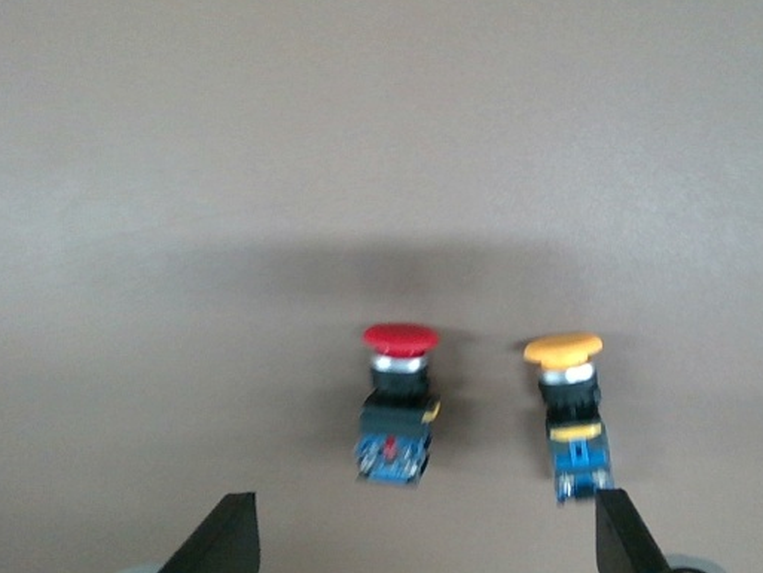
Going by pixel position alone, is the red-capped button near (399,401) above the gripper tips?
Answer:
Yes.
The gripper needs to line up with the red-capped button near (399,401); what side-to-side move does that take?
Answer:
About 21 millimeters to the left, I think.
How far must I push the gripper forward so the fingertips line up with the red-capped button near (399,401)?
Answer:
131 millimeters or so.
